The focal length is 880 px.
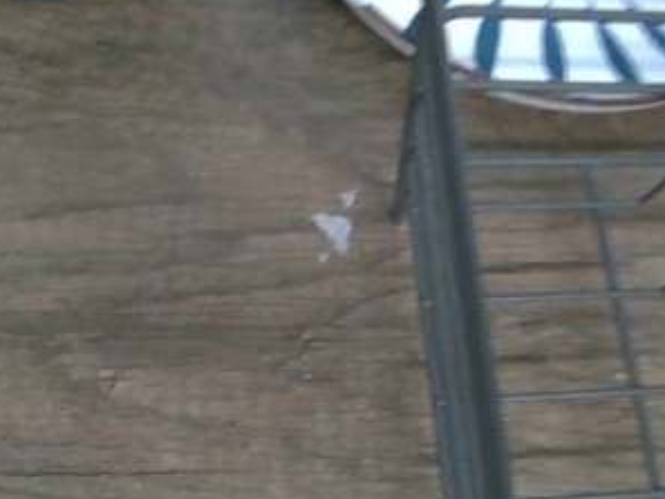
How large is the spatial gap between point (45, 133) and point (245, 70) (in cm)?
7.3

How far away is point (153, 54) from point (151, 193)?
2.12 inches

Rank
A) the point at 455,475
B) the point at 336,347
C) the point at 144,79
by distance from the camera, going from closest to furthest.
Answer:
the point at 455,475 → the point at 336,347 → the point at 144,79

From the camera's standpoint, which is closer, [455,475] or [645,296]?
[455,475]

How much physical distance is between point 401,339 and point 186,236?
77 millimetres

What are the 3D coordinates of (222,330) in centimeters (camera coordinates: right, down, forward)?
(-3.5, 2.5, 27.7)

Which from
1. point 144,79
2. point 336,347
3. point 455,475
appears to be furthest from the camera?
point 144,79

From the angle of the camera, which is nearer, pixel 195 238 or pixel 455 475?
pixel 455 475

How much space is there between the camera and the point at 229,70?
30.9 cm

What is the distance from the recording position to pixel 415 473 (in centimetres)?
27.2

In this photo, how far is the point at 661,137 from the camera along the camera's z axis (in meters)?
0.327

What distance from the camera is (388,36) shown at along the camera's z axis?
31.0cm

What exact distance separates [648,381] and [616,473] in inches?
1.28

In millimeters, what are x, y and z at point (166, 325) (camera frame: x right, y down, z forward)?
(-53, 24, 274)

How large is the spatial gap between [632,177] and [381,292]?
4.04 inches

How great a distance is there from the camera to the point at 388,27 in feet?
1.009

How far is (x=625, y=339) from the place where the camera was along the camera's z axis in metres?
0.298

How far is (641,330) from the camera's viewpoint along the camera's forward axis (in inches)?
11.82

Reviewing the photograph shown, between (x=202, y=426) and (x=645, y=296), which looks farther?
(x=645, y=296)

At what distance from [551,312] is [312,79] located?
114 mm

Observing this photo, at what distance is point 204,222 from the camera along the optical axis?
0.945 feet

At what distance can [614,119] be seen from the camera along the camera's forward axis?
0.327 m

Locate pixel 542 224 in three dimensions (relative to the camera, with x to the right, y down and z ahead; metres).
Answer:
(0.071, -0.009, 0.308)
